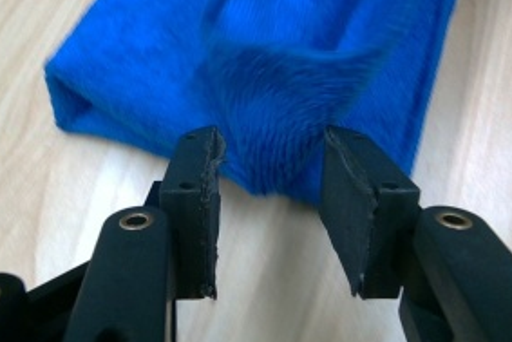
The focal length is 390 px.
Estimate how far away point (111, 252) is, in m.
0.067
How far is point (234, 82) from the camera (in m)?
0.138
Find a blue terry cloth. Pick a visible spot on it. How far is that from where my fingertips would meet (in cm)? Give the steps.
Where the fingertips would meet: pixel (261, 153), depth ≈ 10.8 cm
Blue terry cloth: pixel (221, 17), depth ≈ 17.1 cm
Ahead = object depth - fingertip depth = 17.1 - 10.8 = 6.3 cm
Right of the fingertips ≈ -1.5 cm
Down from the fingertips ≈ -6.2 cm
Total distance = sqrt(ahead^2 + right^2 + down^2) = sqrt(6.3^2 + (-1.5)^2 + (-6.2)^2) = 9.0 cm
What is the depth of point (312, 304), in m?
0.124
